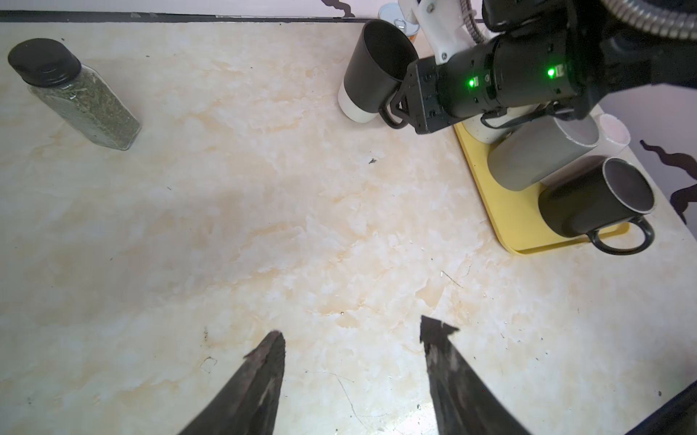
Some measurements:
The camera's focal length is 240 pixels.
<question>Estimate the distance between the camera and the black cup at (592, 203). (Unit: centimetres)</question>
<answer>Roughly 33.1 centimeters.</answer>
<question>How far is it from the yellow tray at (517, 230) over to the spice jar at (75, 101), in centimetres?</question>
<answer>Roughly 55.9 centimeters.</answer>
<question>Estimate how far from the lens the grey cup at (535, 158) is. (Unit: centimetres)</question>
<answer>Roughly 34.2 centimeters.</answer>
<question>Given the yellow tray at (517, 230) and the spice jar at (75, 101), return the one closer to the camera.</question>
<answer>The spice jar.</answer>
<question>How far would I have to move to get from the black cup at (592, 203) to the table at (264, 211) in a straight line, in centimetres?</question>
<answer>Roughly 43.9 centimeters.</answer>
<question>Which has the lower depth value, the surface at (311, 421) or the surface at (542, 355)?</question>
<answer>The surface at (311, 421).</answer>
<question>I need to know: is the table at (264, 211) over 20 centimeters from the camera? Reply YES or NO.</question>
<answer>YES.</answer>
